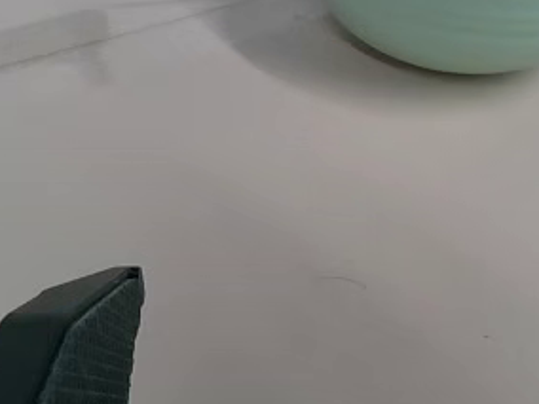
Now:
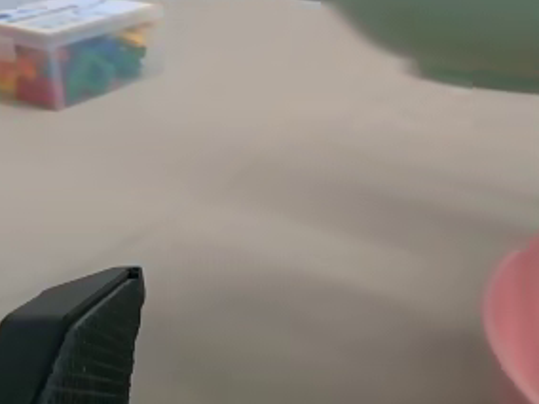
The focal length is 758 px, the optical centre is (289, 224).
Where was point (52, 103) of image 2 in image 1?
out of view
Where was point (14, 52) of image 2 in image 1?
out of view
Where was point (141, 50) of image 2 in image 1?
out of view
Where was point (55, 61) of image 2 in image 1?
out of view
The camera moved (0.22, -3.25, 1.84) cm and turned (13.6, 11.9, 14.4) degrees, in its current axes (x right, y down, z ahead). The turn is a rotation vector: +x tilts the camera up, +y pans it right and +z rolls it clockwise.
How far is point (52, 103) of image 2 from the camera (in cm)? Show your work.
In image 1: out of view, so can't triangulate
Estimated depth ~ 55.5 cm
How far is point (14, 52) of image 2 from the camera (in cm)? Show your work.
In image 1: out of view, so can't triangulate
Estimated depth ~ 55.3 cm
